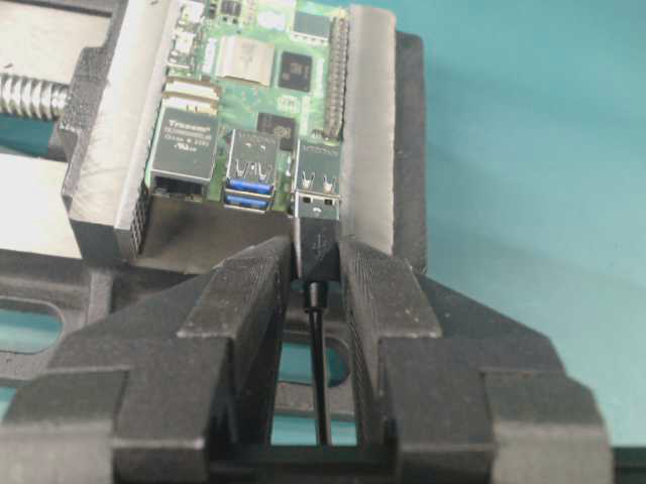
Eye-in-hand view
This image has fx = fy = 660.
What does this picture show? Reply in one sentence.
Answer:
A black robotic gripper holds a USB plug at a port on a green circuit board that is clamped in a metal vise.
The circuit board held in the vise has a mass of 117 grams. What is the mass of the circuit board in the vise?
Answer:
The circuit board has a mass of 117 grams.
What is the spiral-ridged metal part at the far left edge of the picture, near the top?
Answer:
The vise's threaded screw
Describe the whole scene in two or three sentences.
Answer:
A green circuit board with metal ports sits between the jaws of a metal vise on a teal surface. In the foreground, two black gripper fingers hold a black USB plug with a cable, lined up with one of the board's ports. A threaded screw of the vise is visible on the left.
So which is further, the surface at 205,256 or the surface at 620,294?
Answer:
Farther: the surface at 620,294
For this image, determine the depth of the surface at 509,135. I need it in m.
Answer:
Its depth is about 0.280 m.
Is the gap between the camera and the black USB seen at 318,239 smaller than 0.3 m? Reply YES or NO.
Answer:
YES.
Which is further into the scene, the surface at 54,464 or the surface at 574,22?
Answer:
The surface at 574,22 is the more distant one.
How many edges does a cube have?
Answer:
Twelve edges
